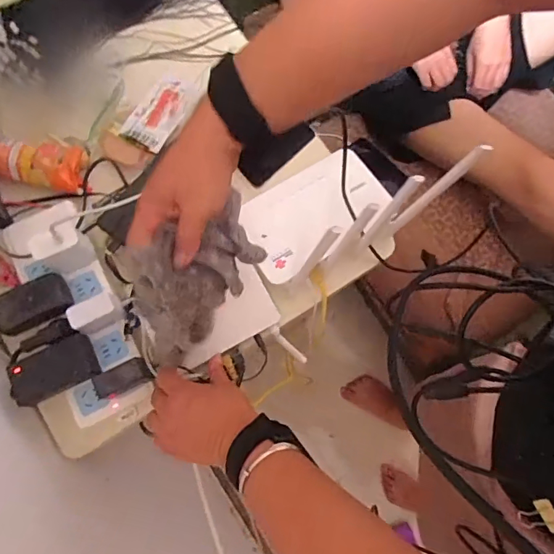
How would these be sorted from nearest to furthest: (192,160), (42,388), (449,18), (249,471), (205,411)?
(449,18), (192,160), (249,471), (205,411), (42,388)

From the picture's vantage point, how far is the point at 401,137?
0.985 m

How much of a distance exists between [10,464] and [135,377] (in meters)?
0.226

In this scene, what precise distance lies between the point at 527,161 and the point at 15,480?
990mm

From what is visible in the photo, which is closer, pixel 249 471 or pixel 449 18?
pixel 449 18

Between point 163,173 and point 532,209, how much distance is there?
78.6 cm

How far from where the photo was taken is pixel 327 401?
4.861 ft

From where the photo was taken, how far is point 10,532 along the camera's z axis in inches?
19.21

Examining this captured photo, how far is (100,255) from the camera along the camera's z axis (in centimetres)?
55.6

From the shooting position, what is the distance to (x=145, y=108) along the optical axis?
619 mm

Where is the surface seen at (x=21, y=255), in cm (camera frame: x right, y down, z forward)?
(-31.4, -2.6, 54.6)

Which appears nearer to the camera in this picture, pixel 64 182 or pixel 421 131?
pixel 64 182

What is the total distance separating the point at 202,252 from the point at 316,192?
25.7 cm

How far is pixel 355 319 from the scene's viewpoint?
1543 mm

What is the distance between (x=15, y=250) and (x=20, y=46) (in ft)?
0.947

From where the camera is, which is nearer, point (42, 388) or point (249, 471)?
point (249, 471)

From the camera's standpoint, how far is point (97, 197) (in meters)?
0.590

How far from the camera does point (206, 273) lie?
1.323ft

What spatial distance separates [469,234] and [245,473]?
2.546ft

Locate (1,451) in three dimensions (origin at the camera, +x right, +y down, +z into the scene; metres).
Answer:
(-0.347, 0.220, 0.558)

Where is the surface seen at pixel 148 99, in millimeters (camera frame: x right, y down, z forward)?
(-181, -252, 626)

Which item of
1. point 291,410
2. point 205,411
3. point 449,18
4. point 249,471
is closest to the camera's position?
point 449,18

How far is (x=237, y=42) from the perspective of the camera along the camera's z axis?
26.48 inches
